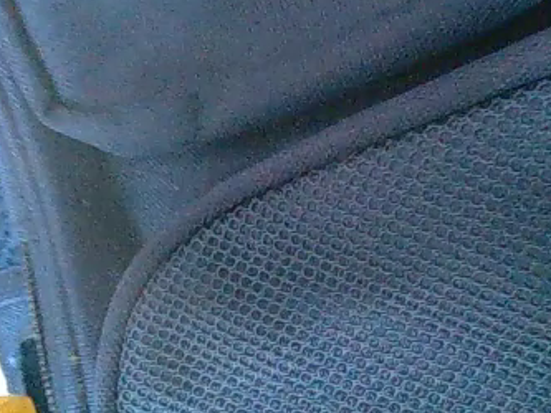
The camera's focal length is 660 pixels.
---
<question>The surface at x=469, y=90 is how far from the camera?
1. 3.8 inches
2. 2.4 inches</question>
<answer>1. 3.8 inches</answer>
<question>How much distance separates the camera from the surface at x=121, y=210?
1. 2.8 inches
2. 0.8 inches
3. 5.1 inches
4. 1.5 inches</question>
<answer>3. 5.1 inches</answer>
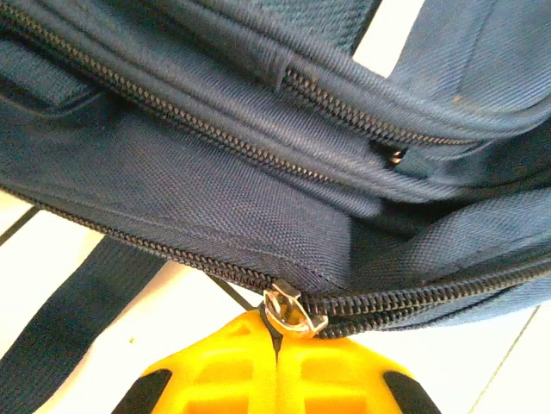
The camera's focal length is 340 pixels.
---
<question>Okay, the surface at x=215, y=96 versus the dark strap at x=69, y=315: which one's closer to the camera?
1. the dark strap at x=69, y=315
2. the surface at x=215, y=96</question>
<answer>2. the surface at x=215, y=96</answer>
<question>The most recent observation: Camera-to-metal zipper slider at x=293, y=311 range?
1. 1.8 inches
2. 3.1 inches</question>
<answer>2. 3.1 inches</answer>
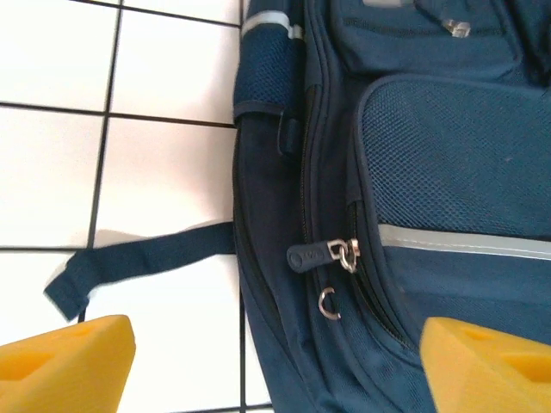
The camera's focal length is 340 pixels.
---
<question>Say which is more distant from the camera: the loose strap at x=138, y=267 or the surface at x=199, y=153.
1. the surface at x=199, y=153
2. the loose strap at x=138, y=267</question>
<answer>1. the surface at x=199, y=153</answer>
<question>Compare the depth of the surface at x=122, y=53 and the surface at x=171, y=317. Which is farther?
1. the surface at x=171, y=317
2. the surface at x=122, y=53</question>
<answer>2. the surface at x=122, y=53</answer>
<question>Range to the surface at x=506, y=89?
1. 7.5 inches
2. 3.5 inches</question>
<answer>1. 7.5 inches</answer>
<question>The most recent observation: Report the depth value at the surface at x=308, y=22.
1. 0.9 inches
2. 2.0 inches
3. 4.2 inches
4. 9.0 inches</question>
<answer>4. 9.0 inches</answer>
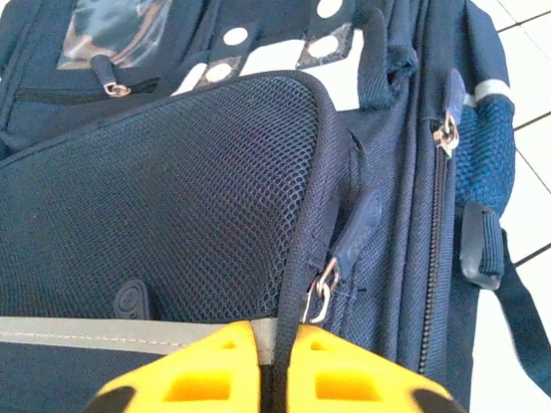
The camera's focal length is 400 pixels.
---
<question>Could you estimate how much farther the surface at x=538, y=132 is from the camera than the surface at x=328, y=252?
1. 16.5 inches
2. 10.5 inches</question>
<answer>2. 10.5 inches</answer>
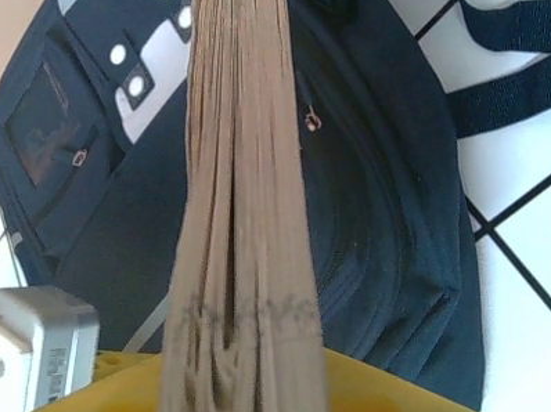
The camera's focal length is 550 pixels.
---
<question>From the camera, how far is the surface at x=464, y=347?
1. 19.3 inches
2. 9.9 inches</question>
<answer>2. 9.9 inches</answer>
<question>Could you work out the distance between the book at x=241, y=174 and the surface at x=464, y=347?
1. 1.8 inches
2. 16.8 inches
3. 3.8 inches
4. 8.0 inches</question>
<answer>4. 8.0 inches</answer>
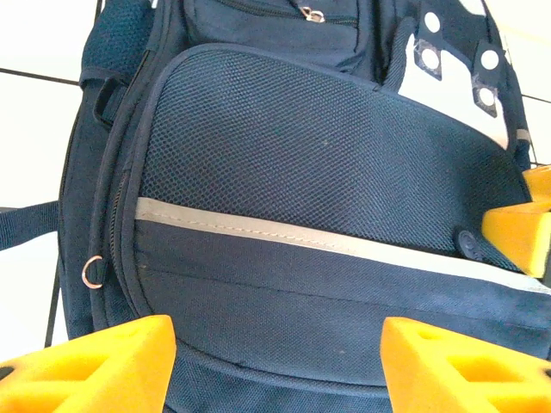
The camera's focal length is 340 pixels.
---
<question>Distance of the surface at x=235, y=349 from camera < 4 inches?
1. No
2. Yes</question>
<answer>1. No</answer>
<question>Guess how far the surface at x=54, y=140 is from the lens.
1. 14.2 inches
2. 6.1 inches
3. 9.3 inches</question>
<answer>3. 9.3 inches</answer>
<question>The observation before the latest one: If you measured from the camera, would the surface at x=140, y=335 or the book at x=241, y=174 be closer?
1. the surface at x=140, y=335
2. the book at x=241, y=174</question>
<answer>2. the book at x=241, y=174</answer>
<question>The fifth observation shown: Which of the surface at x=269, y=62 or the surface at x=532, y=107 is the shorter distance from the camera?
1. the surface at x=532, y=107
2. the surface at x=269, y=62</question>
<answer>2. the surface at x=269, y=62</answer>
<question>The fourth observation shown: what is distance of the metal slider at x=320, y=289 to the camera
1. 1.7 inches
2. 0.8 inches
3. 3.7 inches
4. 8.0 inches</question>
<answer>3. 3.7 inches</answer>
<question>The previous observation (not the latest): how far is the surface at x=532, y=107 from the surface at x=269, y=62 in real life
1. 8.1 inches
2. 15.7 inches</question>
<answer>1. 8.1 inches</answer>
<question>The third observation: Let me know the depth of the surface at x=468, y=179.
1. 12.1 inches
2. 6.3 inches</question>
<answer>2. 6.3 inches</answer>
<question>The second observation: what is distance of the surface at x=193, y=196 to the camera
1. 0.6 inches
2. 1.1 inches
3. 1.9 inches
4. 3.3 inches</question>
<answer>4. 3.3 inches</answer>
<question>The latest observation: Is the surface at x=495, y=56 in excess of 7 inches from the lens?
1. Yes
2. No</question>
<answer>1. Yes</answer>
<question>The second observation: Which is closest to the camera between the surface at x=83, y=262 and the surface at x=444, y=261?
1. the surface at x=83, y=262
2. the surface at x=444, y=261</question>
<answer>2. the surface at x=444, y=261</answer>
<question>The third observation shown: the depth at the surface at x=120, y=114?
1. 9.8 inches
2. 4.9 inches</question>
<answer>1. 9.8 inches</answer>
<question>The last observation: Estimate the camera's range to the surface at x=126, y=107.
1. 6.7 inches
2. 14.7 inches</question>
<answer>1. 6.7 inches</answer>
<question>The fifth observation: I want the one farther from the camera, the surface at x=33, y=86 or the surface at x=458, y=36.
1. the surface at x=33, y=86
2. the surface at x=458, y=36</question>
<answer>1. the surface at x=33, y=86</answer>
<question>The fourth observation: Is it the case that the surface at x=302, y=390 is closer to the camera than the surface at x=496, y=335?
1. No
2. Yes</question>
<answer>2. Yes</answer>
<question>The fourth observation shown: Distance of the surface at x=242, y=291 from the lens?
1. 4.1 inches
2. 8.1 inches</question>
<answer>1. 4.1 inches</answer>
